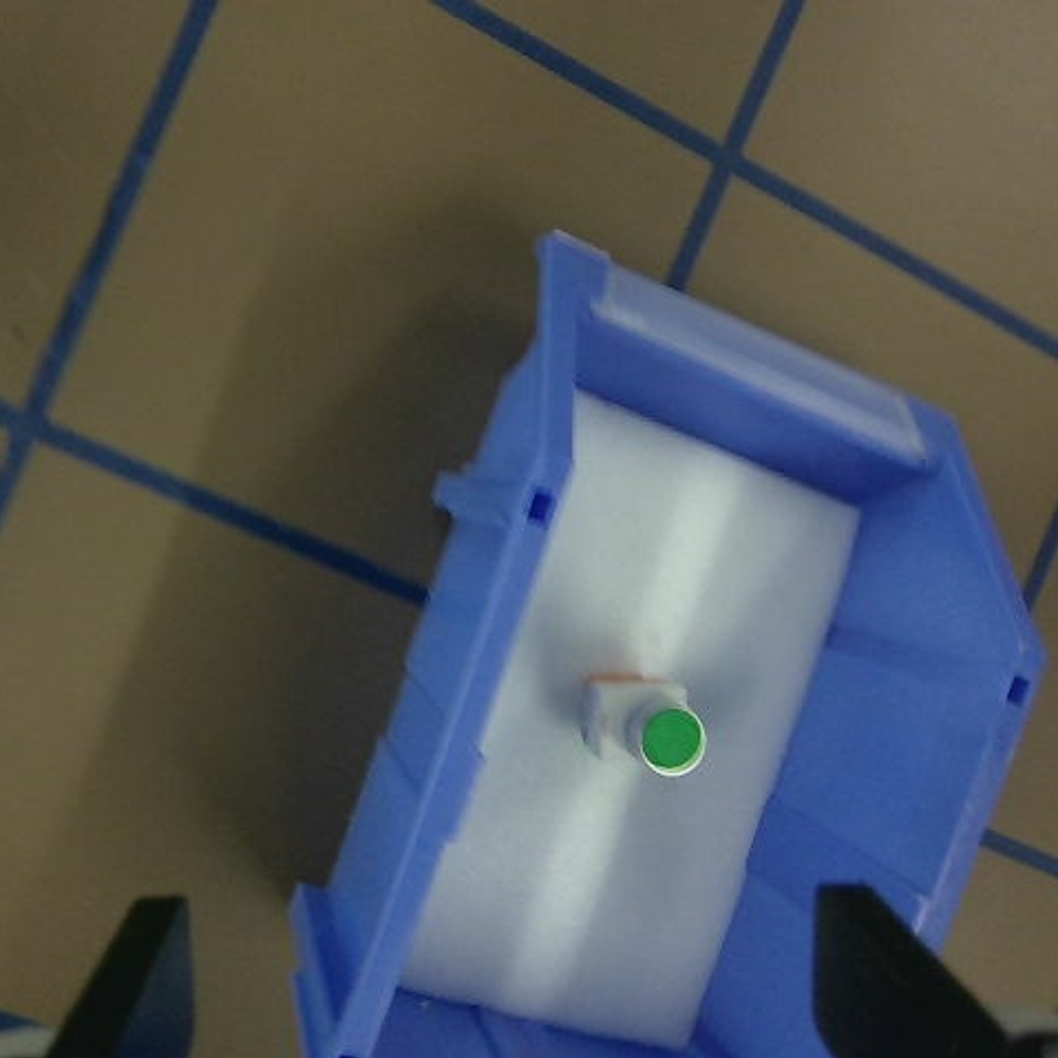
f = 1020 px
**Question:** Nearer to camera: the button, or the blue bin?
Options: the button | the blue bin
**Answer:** the blue bin

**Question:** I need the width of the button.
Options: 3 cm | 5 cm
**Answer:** 3 cm

